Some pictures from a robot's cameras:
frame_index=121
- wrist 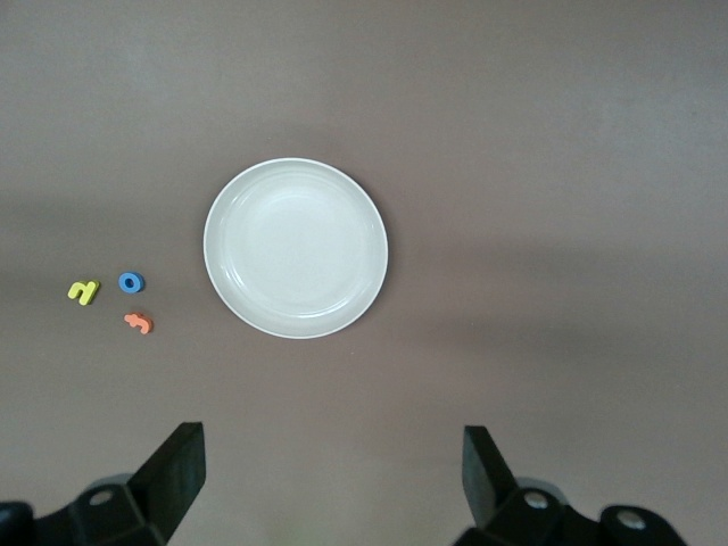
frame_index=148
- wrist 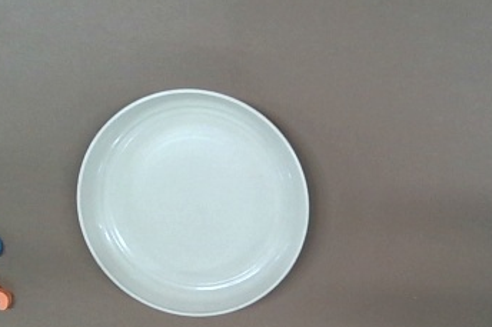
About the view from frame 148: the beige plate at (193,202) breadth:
0.200 meters
